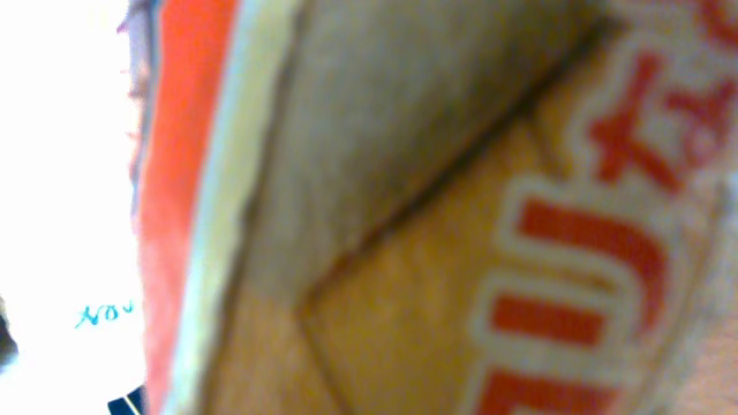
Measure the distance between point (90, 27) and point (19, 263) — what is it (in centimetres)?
6.6

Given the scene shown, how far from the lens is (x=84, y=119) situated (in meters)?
0.097

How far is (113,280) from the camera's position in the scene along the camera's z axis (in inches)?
4.34

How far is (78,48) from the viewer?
92 mm

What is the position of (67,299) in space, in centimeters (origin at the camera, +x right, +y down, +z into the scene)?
(-8.6, 2.7, 10.7)

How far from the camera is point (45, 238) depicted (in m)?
0.101

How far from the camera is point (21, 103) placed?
0.091 metres

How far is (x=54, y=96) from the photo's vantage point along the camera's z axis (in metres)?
0.093

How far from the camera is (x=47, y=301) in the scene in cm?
10.5

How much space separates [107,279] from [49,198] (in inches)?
1.07

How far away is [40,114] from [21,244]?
1.40 inches

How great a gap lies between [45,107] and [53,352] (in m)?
0.071

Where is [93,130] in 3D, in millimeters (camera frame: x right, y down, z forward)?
(-72, -20, 98)

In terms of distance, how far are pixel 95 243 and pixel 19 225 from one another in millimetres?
17

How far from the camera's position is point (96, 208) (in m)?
0.104

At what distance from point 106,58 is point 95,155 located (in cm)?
2.6

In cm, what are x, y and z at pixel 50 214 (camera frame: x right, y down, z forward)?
(-8.5, 0.2, 10.0)

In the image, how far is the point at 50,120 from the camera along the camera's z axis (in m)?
0.094
